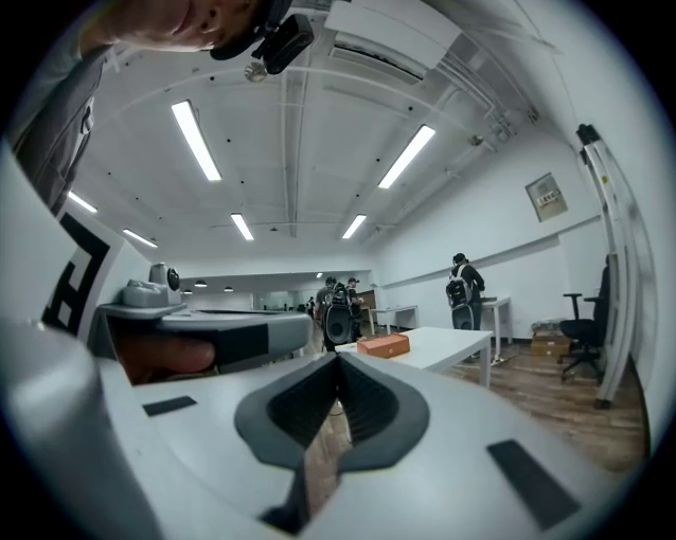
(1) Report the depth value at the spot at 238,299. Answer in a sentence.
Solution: That's 5.05 metres.
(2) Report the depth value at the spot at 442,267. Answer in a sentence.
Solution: That's 3.12 metres.
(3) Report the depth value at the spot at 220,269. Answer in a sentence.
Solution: That's 4.37 metres.
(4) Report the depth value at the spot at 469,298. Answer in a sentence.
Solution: That's 1.89 metres.
